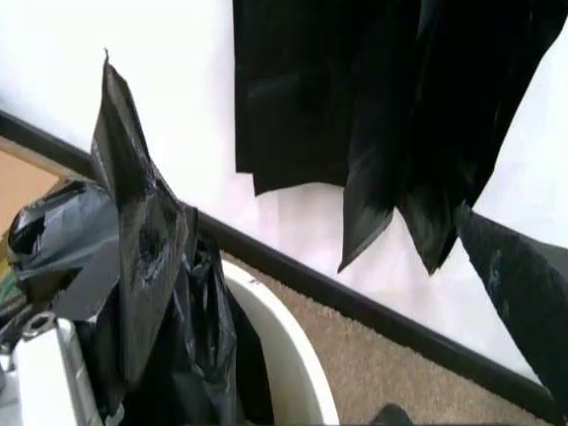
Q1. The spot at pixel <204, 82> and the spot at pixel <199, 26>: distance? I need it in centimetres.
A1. About 5.8 cm

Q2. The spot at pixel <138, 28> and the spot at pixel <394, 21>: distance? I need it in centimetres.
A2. About 35.7 cm

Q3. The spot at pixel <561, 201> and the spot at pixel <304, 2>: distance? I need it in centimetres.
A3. About 31.0 cm

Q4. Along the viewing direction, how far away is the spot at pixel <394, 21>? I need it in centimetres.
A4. About 23.3 cm

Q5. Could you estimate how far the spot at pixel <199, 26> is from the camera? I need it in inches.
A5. About 15.7 in

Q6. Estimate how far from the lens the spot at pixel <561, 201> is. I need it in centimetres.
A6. About 33.3 cm

